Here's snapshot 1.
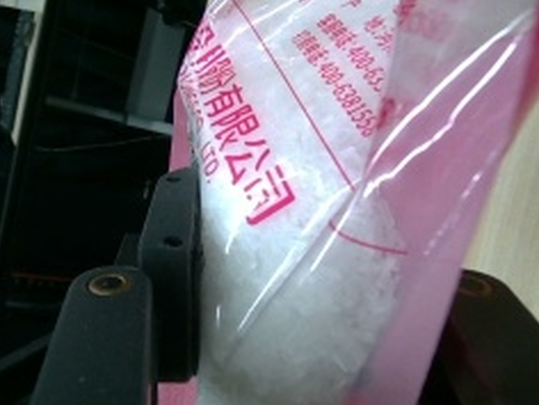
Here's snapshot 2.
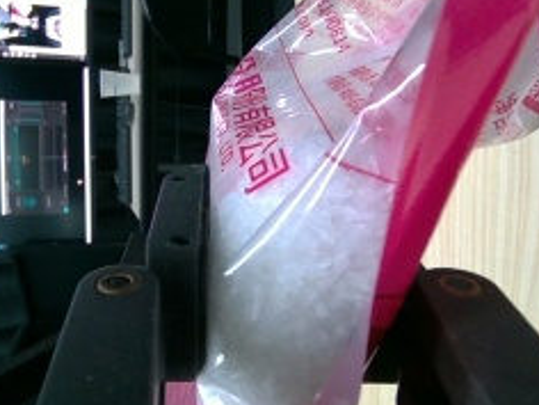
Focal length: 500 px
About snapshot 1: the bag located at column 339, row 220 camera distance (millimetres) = 74
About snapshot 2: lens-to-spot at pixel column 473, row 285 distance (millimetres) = 81
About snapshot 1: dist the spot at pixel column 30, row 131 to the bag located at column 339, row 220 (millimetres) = 1137
